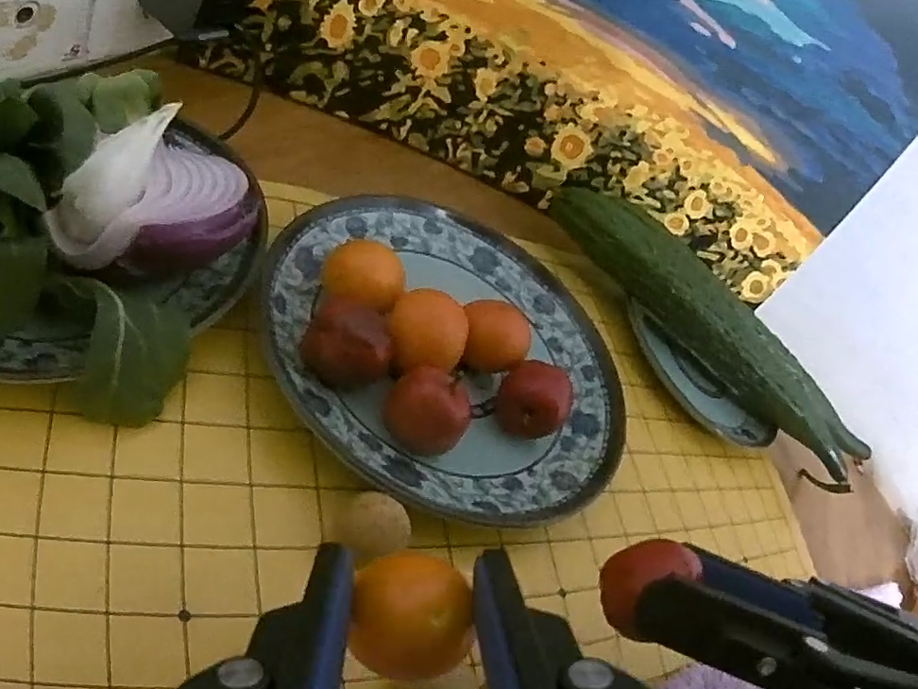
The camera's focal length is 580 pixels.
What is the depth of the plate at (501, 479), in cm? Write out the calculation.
Real span ≈ 17.0 cm
Opposite edges: (270, 250), (612, 474)
Span in pixels = √((612 - 270)² + (474 - 250)²) = 409 px
Distance = focal length · real span / span in pixels = 580 · 17.0 / 409 = 24.1 cm
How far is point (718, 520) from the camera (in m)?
0.284
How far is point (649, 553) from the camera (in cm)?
15.0
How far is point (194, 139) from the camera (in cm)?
24.8
